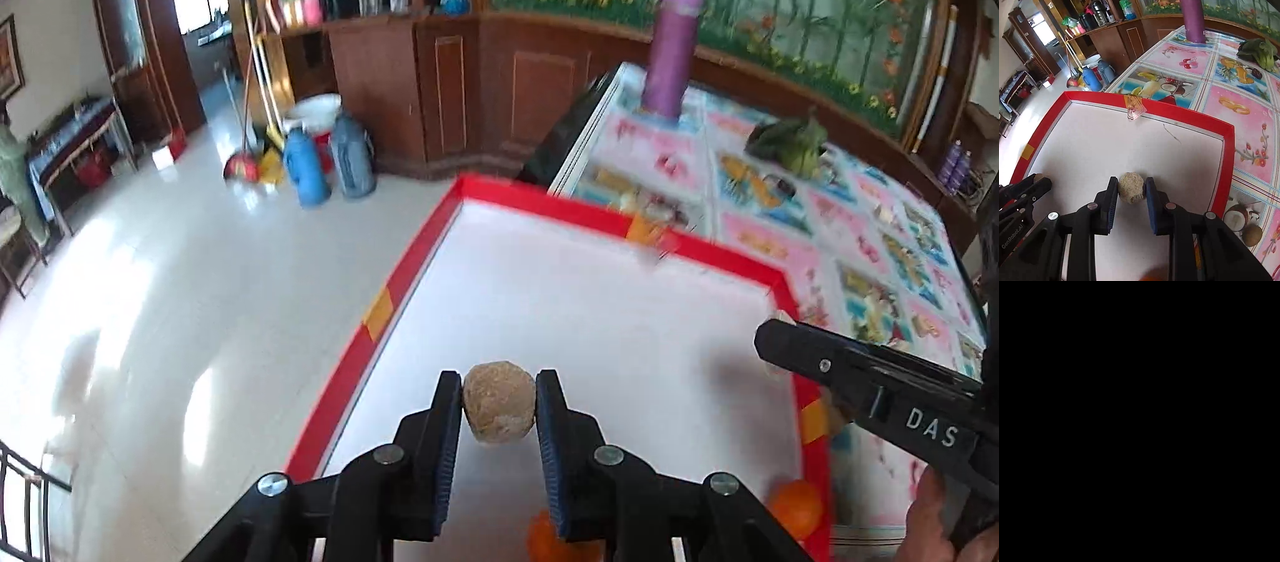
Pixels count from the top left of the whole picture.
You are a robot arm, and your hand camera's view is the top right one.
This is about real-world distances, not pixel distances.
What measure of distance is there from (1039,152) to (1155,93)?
0.710 feet

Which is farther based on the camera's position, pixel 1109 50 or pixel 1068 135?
pixel 1109 50

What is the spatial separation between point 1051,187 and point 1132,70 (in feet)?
0.805

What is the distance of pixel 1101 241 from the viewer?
10.4 cm

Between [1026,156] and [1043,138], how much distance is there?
0.145 ft

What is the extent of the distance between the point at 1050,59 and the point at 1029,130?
1987 mm

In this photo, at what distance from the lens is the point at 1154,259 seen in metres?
0.088

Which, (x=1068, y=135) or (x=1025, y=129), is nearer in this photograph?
(x=1068, y=135)

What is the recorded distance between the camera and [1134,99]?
0.153m

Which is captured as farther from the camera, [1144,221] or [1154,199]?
[1144,221]

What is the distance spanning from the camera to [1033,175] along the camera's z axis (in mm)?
135

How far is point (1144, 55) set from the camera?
260 millimetres

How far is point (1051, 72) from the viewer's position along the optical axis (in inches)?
97.56

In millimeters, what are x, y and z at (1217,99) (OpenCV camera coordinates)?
(119, -63, 171)

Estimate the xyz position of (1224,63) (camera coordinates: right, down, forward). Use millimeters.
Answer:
(189, -171, 214)

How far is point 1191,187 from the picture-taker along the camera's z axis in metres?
0.119

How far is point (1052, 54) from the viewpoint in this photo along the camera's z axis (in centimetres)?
242.6
